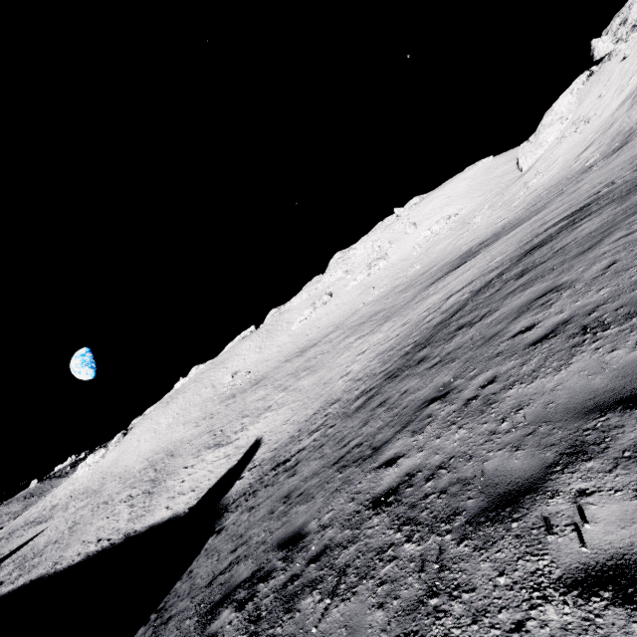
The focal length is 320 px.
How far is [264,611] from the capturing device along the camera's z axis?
14.9 ft

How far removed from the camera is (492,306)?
36.6ft

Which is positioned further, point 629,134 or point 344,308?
point 344,308

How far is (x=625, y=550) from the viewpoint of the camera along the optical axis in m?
2.15

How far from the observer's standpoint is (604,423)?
317 cm

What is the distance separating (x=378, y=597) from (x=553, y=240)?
15.4m

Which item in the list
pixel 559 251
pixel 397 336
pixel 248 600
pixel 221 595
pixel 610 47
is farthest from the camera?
pixel 610 47

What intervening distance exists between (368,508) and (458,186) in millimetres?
80590

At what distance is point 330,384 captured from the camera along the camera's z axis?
93.2 ft

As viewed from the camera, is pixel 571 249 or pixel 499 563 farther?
pixel 571 249

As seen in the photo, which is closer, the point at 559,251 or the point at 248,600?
the point at 248,600

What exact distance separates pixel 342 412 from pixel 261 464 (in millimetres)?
11170

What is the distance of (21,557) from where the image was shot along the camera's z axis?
43.4m

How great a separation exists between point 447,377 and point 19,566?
5861 centimetres

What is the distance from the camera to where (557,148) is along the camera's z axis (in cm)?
4831

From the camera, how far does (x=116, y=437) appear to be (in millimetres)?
75750

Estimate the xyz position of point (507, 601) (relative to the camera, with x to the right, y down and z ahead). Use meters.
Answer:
(1.39, 2.08, 2.34)

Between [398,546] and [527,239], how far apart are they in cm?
2021

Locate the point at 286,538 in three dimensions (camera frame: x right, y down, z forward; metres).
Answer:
(-0.65, 4.43, 6.41)

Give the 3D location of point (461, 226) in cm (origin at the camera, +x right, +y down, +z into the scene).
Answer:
(2577, -1661, 5747)

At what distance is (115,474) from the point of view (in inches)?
2279

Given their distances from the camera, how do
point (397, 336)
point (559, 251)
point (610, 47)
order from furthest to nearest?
point (610, 47)
point (397, 336)
point (559, 251)

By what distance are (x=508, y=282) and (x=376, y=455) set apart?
10120mm
